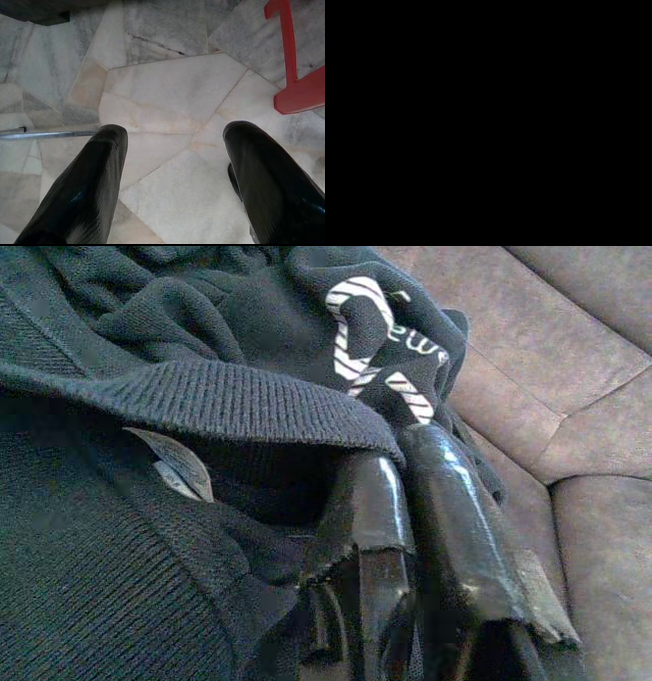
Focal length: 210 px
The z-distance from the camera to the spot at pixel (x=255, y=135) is 3 inches.
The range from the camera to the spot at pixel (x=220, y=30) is 26 inches.
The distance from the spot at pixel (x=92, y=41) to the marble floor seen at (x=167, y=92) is 14 inches.
